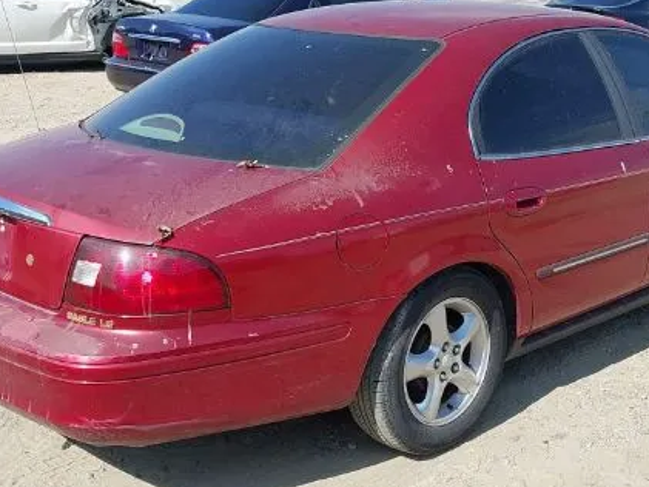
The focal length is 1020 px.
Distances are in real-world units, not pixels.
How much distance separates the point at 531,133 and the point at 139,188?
1.57 meters

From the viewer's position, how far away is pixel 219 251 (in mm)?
3075

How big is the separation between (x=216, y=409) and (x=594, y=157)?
6.40ft

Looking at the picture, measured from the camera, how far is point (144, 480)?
3.69 m

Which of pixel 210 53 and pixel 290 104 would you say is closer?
pixel 290 104

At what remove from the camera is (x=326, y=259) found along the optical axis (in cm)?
325

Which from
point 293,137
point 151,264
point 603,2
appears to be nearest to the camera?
point 151,264

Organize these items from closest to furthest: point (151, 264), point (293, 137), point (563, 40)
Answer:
point (151, 264), point (293, 137), point (563, 40)

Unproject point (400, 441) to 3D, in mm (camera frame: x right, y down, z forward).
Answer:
(270, 704, 3617)

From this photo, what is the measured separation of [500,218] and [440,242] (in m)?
0.34

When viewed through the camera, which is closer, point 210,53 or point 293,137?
point 293,137

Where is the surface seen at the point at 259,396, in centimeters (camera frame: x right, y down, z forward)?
(-20, 48, 324)

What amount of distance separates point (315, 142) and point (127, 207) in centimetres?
71

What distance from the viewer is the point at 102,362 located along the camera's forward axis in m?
3.02

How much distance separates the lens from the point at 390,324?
11.4 feet

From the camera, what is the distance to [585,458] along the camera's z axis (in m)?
3.73

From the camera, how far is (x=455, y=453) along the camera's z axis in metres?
3.80

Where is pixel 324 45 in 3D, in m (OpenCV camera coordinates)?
(0.00, -0.81, 4.17)

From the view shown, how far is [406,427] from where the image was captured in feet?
11.8

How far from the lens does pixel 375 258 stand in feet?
11.0

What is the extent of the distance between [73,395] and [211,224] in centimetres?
64

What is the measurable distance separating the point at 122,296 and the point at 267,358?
0.48m
